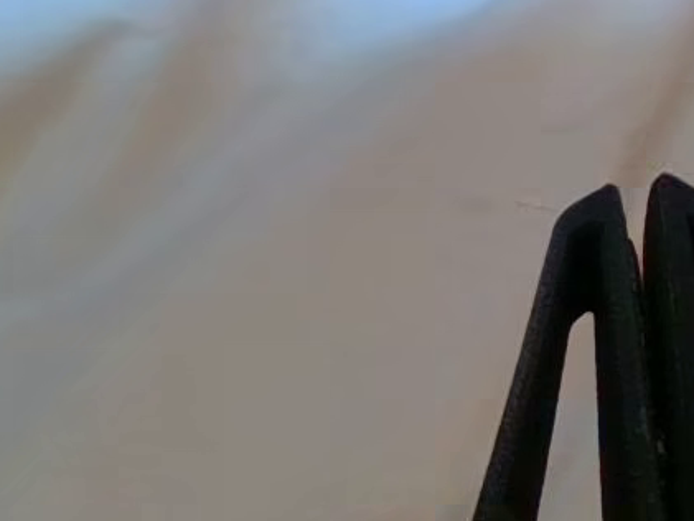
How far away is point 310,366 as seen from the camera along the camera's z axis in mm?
261

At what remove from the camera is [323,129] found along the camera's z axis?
0.798ft

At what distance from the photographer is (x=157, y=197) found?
250mm

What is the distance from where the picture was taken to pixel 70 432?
0.260 meters

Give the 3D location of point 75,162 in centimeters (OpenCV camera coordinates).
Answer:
(-5.8, -2.2, 25.1)

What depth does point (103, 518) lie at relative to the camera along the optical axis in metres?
0.266

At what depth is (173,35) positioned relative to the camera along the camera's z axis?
9.57 inches

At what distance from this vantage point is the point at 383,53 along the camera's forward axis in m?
0.235

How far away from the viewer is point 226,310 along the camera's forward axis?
0.257 m

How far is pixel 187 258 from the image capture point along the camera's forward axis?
254mm

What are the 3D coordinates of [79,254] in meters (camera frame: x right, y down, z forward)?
(-0.057, -0.001, 0.253)

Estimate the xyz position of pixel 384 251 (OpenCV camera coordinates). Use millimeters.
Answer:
(10, -2, 253)
